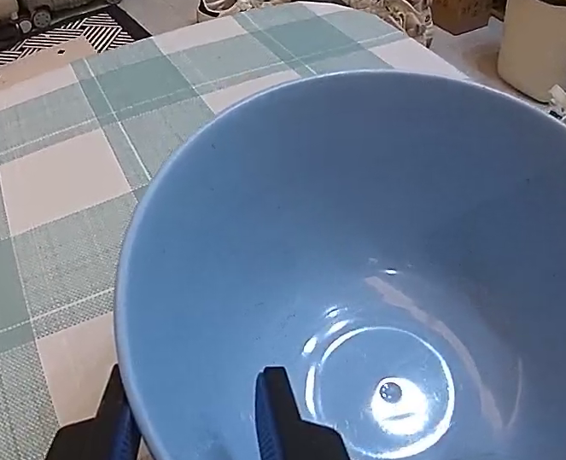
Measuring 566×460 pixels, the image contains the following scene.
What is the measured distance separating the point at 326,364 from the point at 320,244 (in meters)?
0.053

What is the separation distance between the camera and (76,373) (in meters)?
0.254

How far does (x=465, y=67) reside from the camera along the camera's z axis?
162.2 cm

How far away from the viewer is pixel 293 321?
0.742 ft

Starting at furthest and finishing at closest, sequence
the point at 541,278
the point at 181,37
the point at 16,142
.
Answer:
the point at 181,37 → the point at 16,142 → the point at 541,278

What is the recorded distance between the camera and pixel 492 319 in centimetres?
23.1

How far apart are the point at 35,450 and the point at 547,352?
251 mm

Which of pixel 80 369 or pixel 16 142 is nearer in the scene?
pixel 80 369

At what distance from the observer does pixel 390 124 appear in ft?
0.730

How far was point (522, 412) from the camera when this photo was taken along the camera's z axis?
203mm

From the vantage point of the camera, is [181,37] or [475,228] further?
[181,37]

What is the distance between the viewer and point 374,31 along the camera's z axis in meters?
0.537

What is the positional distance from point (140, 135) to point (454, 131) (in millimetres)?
261

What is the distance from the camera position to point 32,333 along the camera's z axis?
27.4 cm

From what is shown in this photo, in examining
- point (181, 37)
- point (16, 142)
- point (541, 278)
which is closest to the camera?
point (541, 278)

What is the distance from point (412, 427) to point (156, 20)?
1.932 meters

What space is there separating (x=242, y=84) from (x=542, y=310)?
1.059ft

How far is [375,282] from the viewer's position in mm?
244

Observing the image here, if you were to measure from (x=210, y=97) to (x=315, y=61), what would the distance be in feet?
0.373

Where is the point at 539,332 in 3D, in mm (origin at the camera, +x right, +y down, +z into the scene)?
(120, 45, 217)

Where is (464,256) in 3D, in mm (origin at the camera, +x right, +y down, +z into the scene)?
(87, 12, 238)

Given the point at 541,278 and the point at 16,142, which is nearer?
the point at 541,278

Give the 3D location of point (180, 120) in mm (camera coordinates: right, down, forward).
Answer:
(-81, -89, 412)
